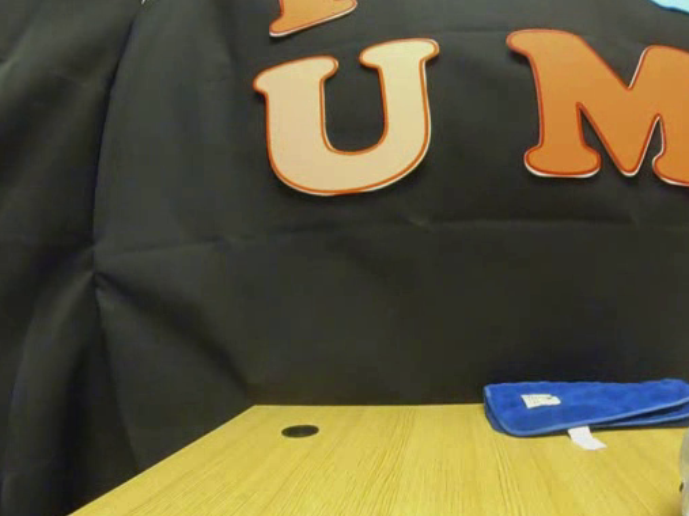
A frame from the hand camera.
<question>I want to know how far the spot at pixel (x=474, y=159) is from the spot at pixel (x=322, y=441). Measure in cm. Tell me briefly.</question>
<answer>Straight-line distance, the spot at pixel (x=474, y=159) to the spot at pixel (x=322, y=441): 52.2 centimetres.</answer>
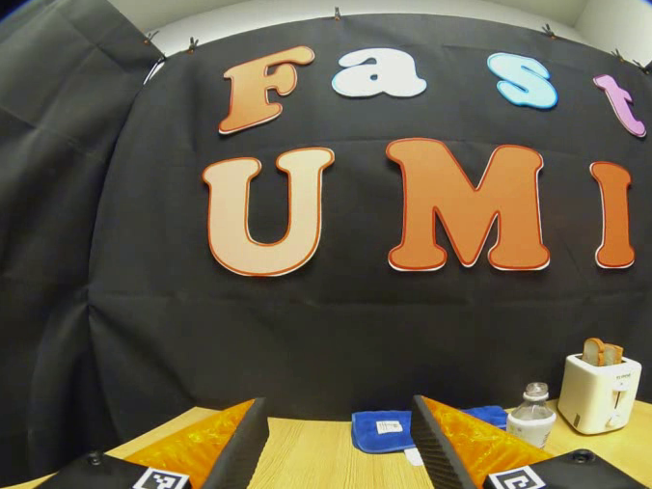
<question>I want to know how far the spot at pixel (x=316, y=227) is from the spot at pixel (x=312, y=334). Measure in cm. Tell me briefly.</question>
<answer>Straight-line distance, the spot at pixel (x=316, y=227) to the spot at pixel (x=312, y=334): 25.6 centimetres.</answer>
